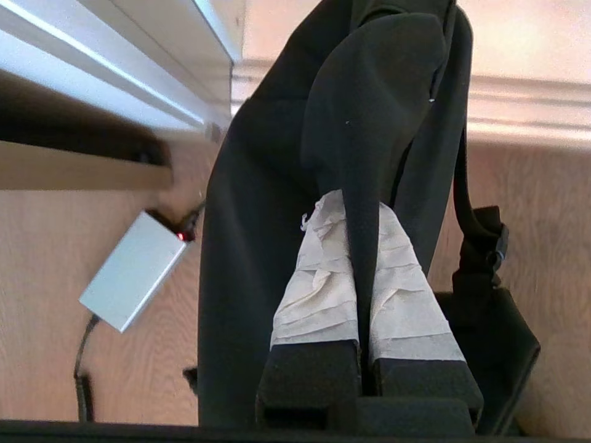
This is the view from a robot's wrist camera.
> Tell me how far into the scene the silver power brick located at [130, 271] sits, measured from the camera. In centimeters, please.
Approximately 72.9 centimeters.
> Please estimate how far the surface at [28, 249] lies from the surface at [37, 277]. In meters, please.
Approximately 0.056 meters.
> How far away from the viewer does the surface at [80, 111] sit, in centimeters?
Approximately 53.8 centimeters.
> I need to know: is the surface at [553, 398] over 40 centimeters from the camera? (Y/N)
Y.
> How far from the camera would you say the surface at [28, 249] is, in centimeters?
Approximately 78.8 centimeters.
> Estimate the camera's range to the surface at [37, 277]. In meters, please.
Approximately 0.792 meters.
